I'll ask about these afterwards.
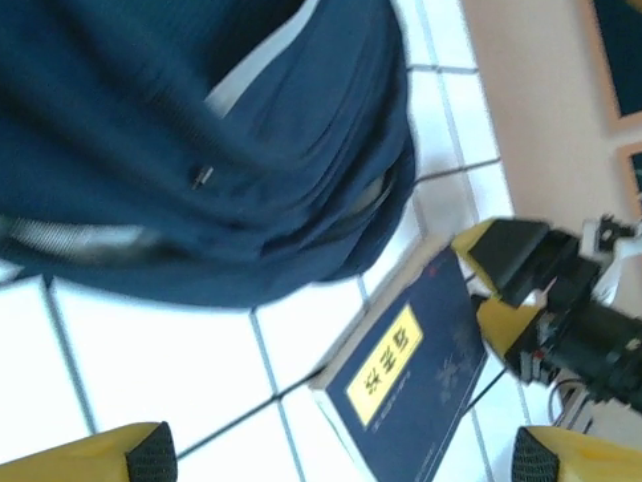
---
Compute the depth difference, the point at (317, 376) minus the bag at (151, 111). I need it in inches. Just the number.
5.7
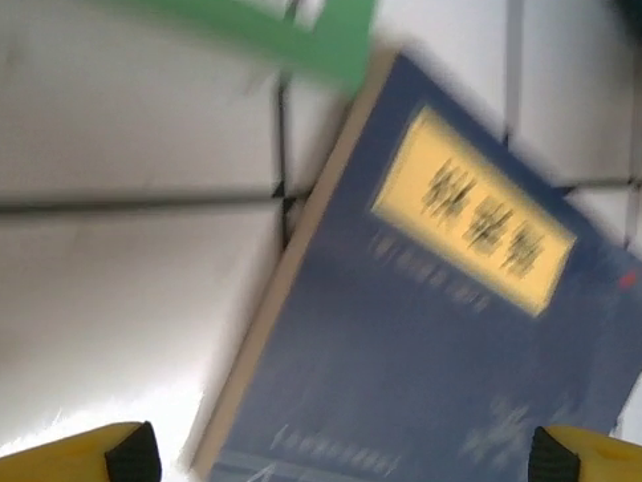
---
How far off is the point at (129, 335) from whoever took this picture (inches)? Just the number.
4.9
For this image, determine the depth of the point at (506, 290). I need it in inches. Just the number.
7.3
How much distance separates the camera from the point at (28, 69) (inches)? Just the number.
4.3
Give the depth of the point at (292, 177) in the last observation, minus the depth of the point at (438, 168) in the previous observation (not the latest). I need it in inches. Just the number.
-13.1
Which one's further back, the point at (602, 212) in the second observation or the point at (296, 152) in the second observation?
point at (602, 212) in the second observation
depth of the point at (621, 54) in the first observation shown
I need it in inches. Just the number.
22.1
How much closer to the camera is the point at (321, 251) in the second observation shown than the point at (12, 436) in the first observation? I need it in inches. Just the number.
2.3
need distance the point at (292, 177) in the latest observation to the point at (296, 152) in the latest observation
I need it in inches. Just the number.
0.3
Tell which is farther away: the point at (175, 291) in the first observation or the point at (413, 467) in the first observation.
point at (413, 467) in the first observation
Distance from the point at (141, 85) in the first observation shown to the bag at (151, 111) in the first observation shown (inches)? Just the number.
0.4
